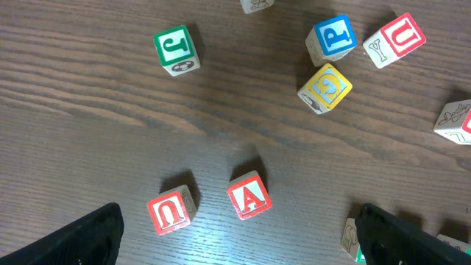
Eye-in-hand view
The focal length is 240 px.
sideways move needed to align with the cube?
Roughly 9 mm to the right for the cube.

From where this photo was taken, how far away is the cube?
Somewhere near 198 mm.

